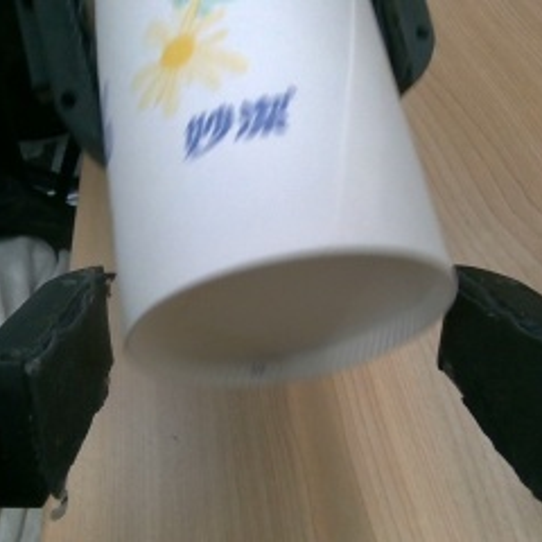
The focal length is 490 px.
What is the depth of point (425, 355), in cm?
21.0
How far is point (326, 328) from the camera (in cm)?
9.1
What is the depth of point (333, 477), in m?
0.191
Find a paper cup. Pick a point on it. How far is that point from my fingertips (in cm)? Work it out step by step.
Where the fingertips would meet: at (274, 299), depth ≈ 11.2 cm
Paper cup: at (285, 269), depth ≈ 6.9 cm
Forward = object depth - fingertip depth = 6.9 - 11.2 = -4.3 cm
Right of the fingertips ≈ -0.2 cm
Down from the fingertips ≈ -0.7 cm
Distance = sqrt(forward^2 + right^2 + down^2) = sqrt((-4.3)^2 + (-0.2)^2 + (-0.7)^2) = 4.4 cm
